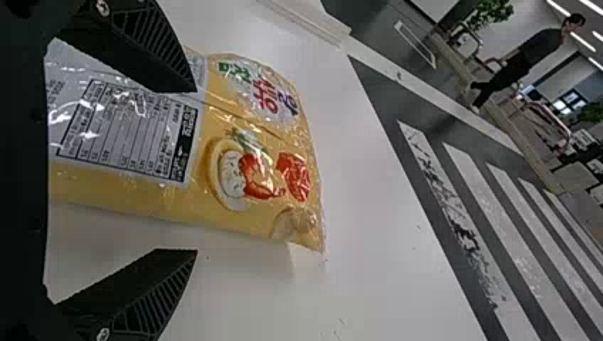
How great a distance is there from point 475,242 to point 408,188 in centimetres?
217.2

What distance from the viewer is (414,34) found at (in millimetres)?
6679

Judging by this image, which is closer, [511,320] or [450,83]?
[511,320]

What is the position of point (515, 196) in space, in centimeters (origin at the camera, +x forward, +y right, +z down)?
(361.0, 246.3, 32.6)

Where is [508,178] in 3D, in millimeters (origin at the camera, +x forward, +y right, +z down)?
(3950, 2602, 118)

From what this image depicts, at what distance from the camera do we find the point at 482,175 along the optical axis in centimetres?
337.2

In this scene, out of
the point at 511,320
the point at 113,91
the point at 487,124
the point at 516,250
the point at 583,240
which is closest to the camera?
the point at 113,91

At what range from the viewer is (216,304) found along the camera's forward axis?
0.207 meters

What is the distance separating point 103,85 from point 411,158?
250.1cm

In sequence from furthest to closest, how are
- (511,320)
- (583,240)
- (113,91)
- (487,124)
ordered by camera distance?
(487,124)
(583,240)
(511,320)
(113,91)

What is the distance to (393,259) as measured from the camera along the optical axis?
0.345 metres

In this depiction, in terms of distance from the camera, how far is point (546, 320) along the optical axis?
2182 millimetres

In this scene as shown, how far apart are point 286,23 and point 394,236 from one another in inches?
17.53

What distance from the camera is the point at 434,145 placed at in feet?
9.863

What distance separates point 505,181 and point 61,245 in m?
4.460

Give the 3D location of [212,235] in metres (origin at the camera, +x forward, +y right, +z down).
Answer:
(0.235, -0.071, 0.050)

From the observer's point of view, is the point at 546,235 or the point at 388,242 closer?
the point at 388,242

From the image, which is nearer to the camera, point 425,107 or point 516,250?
point 516,250

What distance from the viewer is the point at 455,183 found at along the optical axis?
2.738 m

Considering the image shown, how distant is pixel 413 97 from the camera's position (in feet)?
11.771

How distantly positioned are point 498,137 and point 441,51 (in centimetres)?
310.0

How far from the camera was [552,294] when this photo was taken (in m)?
2.529

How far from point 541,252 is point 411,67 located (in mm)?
2888
